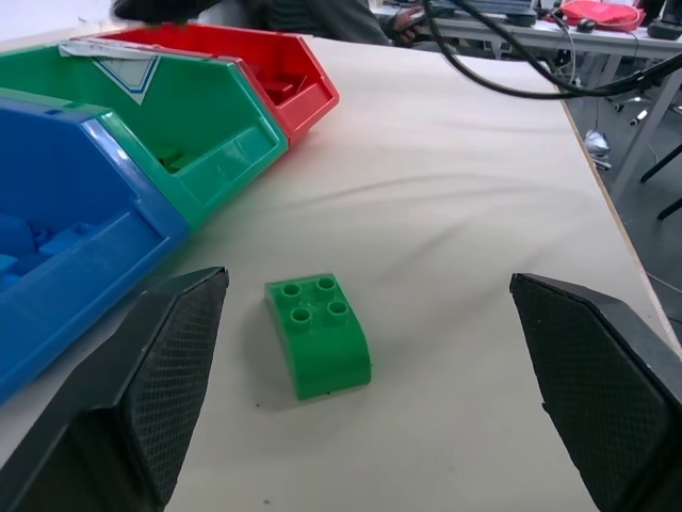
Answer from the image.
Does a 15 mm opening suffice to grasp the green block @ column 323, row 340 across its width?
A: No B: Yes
A
